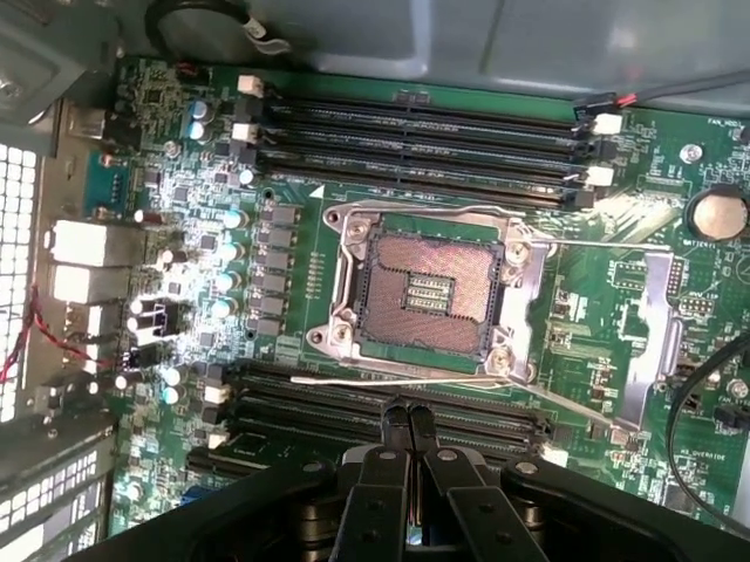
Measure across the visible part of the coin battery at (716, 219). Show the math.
Actual size ≈ 2.3 cm
Edge pixels: (716, 184), (716, 241)
Size in the image = 241 - 184 = 57 px
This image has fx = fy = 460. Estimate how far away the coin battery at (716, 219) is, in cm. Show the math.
Depth = focal length · actual size / size in the image = 460 · 2.3 / 57 = 18.6 cm
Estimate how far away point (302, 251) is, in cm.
21.2
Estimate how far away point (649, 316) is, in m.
0.142
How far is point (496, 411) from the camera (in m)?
0.201
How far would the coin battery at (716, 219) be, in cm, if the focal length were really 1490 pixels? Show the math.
Depth = focal length · actual size / size in the image = 1490 · 2.3 / 57 = 60.1 cm
